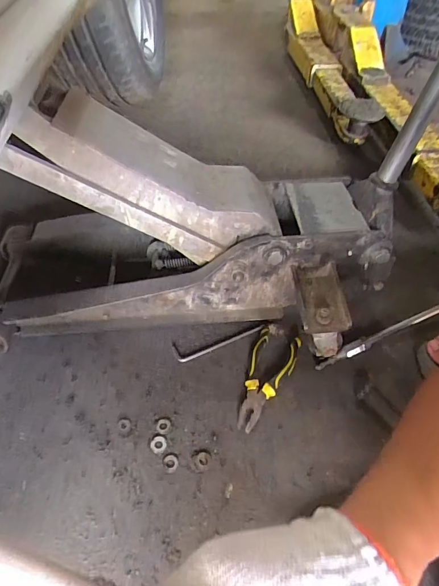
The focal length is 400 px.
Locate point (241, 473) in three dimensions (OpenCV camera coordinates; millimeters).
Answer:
(32, 260, 570)

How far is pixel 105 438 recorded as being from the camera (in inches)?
23.42

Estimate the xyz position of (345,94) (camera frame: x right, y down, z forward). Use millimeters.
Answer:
(361, -568, 1134)

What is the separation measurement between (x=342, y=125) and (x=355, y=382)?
761 millimetres

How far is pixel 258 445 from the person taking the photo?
1.940 feet

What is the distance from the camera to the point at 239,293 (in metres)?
0.708

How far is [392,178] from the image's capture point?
0.641 metres

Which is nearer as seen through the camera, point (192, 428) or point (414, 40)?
point (192, 428)

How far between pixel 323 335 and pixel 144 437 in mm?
317

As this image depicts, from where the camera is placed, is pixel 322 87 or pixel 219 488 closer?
pixel 219 488

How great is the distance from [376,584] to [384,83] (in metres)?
1.310

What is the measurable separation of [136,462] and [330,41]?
4.620ft

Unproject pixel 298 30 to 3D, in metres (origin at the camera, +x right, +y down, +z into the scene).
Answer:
(0.305, -1.015, 1.531)

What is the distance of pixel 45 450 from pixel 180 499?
8.48 inches

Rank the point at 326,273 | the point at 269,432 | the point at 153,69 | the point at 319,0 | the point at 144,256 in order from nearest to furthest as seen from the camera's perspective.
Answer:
the point at 269,432 < the point at 326,273 < the point at 144,256 < the point at 153,69 < the point at 319,0

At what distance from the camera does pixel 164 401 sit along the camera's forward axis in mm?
638

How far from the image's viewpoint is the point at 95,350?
70.1cm

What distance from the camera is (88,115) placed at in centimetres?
55.2

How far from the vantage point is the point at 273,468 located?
59.3cm

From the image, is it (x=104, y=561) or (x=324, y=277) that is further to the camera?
(x=324, y=277)

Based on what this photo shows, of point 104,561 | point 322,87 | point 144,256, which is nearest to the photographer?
point 104,561

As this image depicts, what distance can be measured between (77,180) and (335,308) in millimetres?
446

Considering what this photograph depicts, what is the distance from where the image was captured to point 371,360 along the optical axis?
689mm
